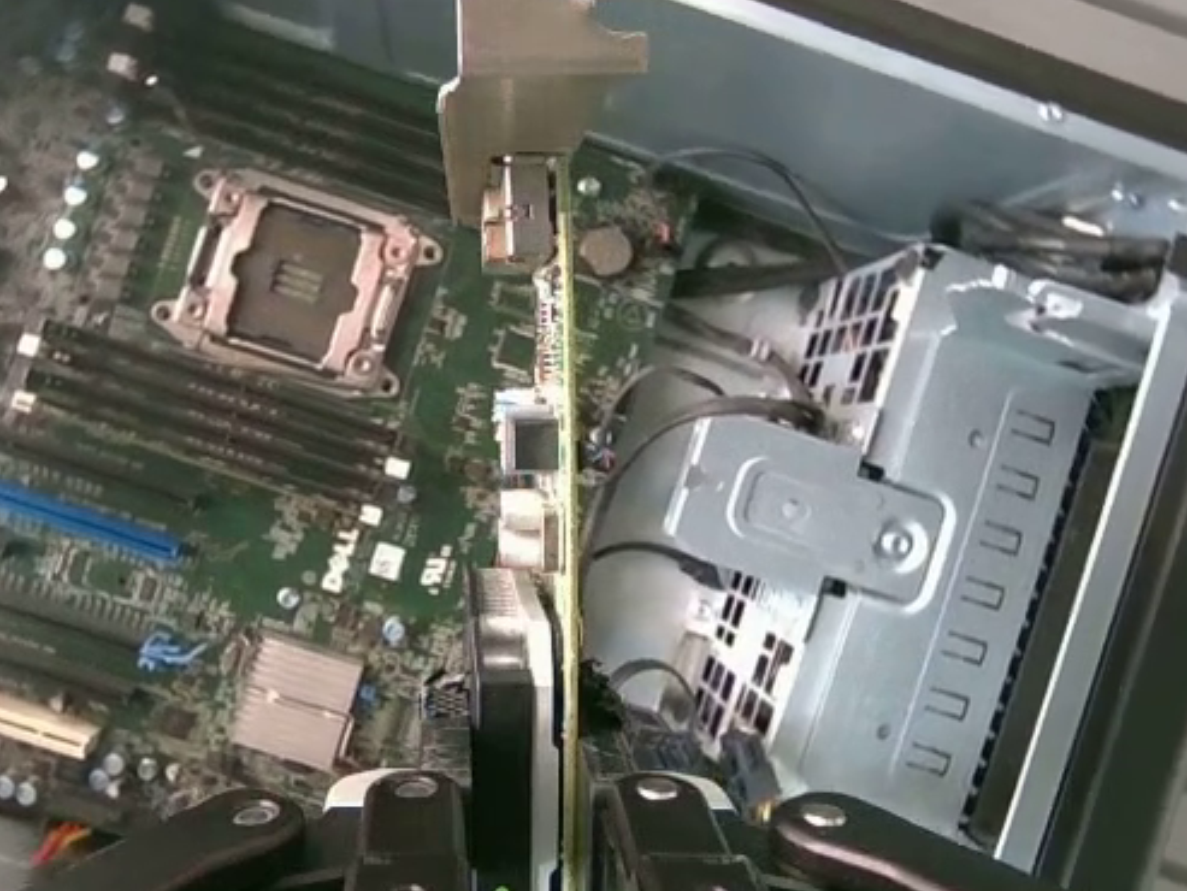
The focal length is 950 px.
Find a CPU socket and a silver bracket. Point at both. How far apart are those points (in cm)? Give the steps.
CPU socket: at (297, 270), depth: about 37.8 cm
Silver bracket: at (774, 504), depth: about 30.5 cm
Difference across the image: about 18.9 cm
Depth difference = 37.8 - 30.5 = 7.3 cm
Total distance = sqrt(difference across the image^2 + depth difference^2) = sqrt(18.9^2 + 7.3^2) = 20.3 cm
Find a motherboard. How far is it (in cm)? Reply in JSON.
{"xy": [179, 504], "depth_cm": 37.2}
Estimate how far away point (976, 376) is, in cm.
30.7
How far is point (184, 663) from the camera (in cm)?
37.6
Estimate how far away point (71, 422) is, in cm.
37.5
